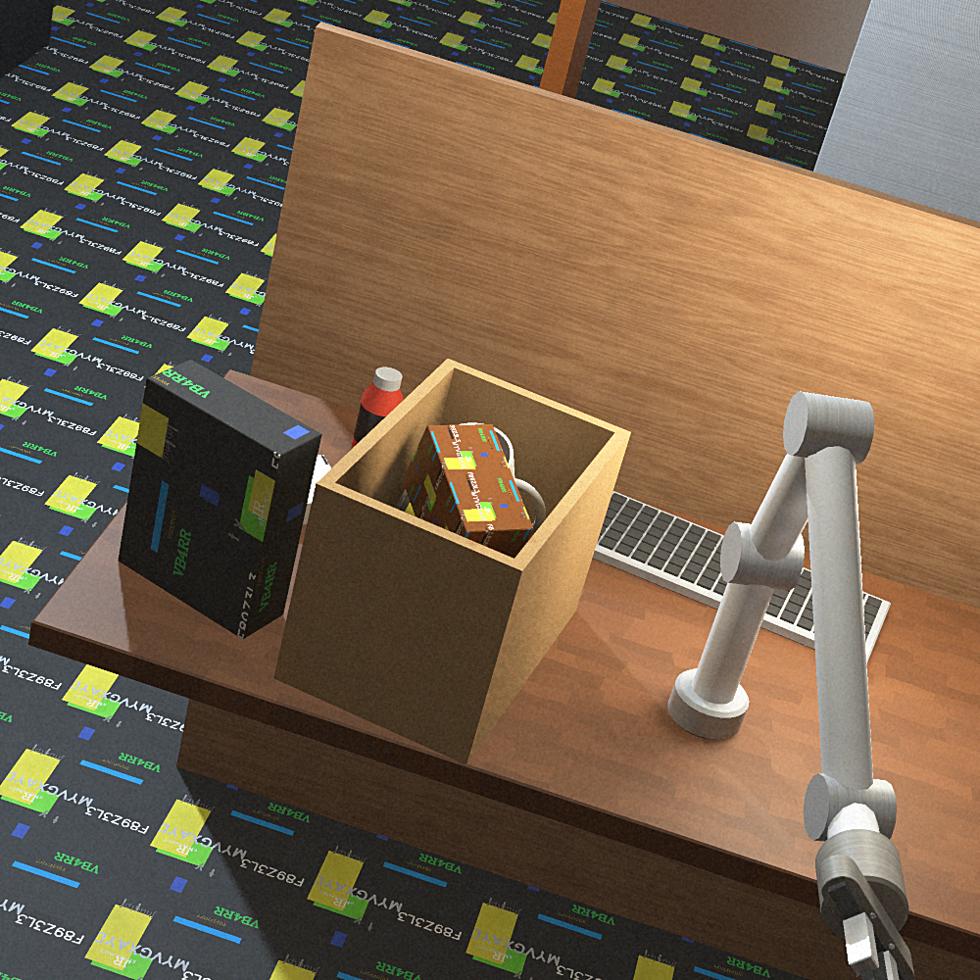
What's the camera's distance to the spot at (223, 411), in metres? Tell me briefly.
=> Estimated at 1.84m.
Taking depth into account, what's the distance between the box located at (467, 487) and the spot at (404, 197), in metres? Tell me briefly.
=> Around 0.67m.
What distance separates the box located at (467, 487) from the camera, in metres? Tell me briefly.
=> 1.76m.
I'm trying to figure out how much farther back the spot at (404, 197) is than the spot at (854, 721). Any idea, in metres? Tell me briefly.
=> by 0.63m
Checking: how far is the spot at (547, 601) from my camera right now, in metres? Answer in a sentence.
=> The camera is 1.89m from the spot at (547, 601).
